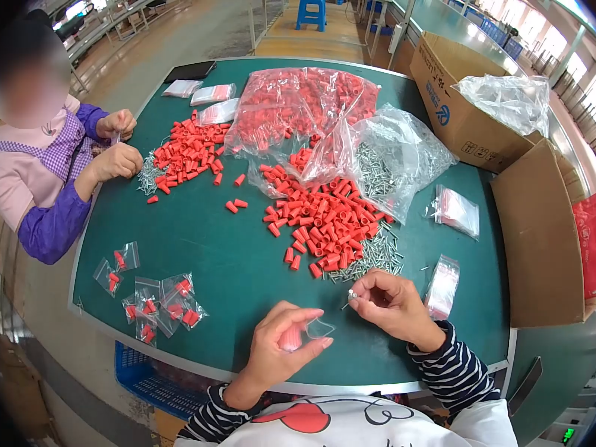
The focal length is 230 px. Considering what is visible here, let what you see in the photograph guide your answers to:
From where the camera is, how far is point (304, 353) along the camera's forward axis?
0.237 meters

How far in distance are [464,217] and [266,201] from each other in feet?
1.214

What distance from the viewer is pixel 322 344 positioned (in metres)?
0.245

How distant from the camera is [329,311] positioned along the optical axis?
0.322 m

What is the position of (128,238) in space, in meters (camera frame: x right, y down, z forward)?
(-0.327, 0.027, 0.351)

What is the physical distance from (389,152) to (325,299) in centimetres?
30.7

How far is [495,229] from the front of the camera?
0.367m

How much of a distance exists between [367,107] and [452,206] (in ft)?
0.838

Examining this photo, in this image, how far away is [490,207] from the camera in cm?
38.7

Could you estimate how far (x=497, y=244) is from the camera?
354 millimetres

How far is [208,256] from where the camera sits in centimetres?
35.4

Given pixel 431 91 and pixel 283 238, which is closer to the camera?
pixel 283 238

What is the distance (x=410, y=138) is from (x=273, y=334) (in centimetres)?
37.7

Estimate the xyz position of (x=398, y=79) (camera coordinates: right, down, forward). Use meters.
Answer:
(0.290, -0.426, 0.528)

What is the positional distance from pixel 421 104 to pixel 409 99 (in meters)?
0.037

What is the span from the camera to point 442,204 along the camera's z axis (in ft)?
1.192

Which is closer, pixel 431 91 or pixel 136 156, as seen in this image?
pixel 136 156

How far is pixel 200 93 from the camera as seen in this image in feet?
1.558

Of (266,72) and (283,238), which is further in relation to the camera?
(266,72)

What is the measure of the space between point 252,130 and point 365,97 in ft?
0.796

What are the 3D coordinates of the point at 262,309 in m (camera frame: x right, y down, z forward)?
(-0.053, 0.128, 0.323)
